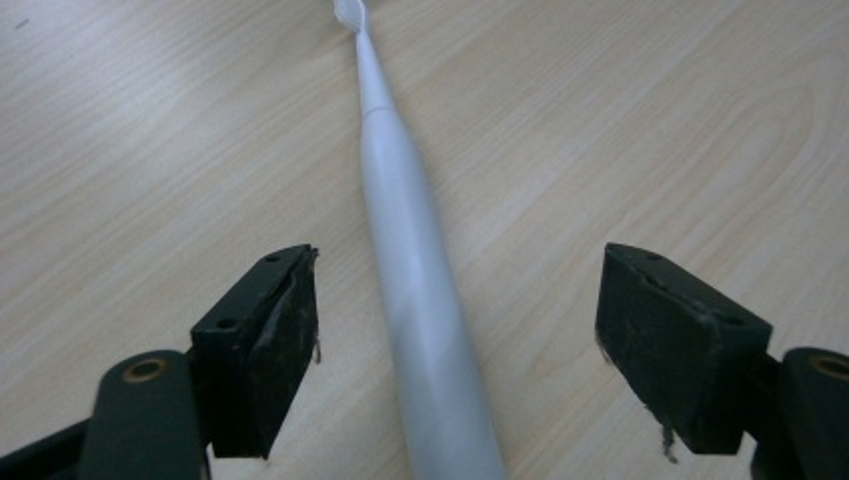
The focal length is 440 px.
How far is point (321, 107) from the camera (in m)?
0.200
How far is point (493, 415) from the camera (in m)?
0.137
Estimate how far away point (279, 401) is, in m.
0.078
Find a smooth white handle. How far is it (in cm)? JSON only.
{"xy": [451, 445], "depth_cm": 11.9}
